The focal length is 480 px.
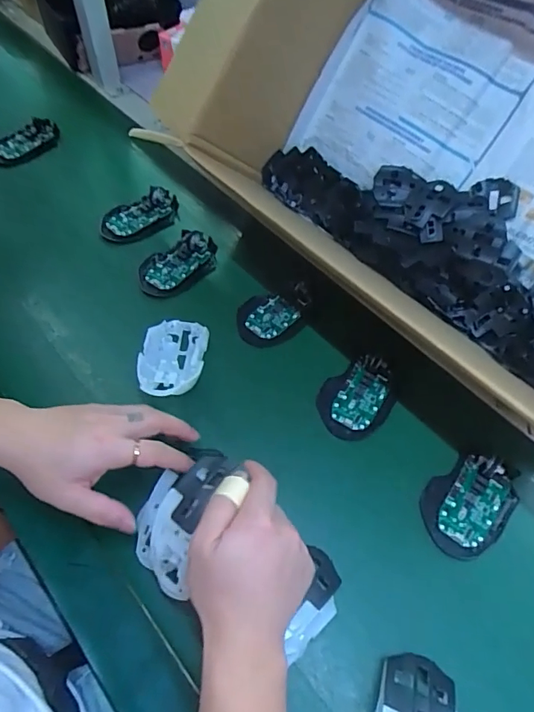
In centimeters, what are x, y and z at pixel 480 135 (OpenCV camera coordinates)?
(25.6, -26.4, 58.0)

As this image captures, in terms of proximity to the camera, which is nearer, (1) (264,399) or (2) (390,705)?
(2) (390,705)

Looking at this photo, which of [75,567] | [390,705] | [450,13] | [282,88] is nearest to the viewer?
[390,705]

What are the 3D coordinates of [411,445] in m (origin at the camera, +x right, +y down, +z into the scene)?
(0.151, 0.093, 0.503)

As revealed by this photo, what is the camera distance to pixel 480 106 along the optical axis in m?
0.576

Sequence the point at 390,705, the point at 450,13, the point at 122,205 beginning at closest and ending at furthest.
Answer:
1. the point at 390,705
2. the point at 450,13
3. the point at 122,205

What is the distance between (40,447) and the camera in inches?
15.46

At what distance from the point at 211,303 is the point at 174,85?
1.914 feet

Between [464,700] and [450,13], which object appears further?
[450,13]

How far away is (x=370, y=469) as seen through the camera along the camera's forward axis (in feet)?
1.610

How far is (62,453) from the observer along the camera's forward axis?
39.1cm

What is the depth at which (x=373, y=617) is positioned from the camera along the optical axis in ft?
1.371

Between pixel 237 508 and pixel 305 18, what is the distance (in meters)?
0.718

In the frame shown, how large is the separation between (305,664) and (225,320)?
360mm

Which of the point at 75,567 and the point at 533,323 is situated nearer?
the point at 75,567

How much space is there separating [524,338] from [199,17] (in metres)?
0.780

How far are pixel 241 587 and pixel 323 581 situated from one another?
0.117 metres

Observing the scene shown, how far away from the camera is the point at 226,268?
64.7 cm

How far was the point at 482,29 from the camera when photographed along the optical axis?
560 mm

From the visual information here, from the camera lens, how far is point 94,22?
803mm

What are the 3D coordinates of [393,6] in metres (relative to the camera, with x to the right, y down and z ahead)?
(0.152, -0.420, 0.581)

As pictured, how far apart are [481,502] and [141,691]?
343mm

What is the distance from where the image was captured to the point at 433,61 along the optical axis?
0.572m
